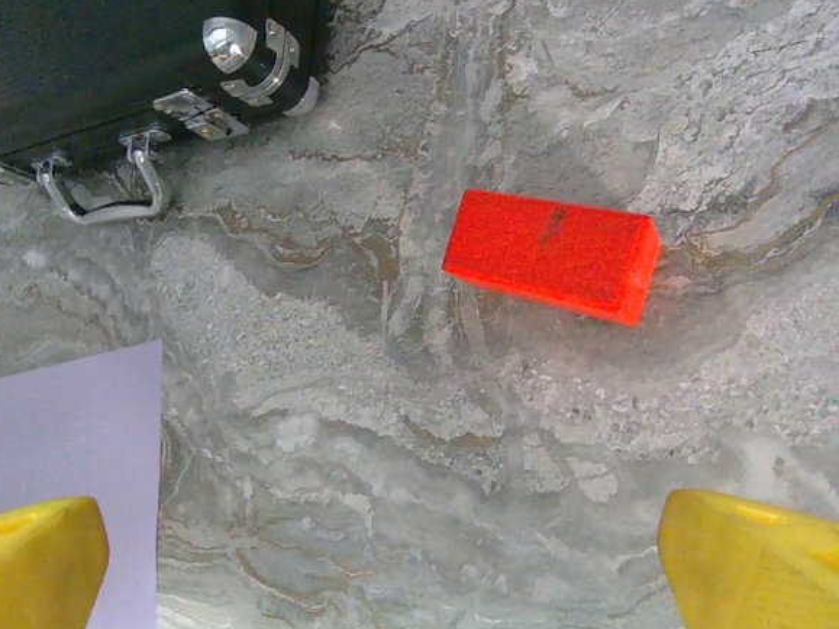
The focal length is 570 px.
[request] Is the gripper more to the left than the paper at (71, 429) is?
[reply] No.
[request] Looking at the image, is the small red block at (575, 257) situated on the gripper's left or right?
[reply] right
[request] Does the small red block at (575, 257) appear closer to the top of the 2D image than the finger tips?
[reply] Yes.
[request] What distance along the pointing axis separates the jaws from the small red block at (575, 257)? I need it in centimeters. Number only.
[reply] 8.8
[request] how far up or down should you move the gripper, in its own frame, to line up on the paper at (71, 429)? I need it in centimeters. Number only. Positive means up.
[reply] -13.9
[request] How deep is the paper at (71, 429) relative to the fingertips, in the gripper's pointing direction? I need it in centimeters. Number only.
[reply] 20.7
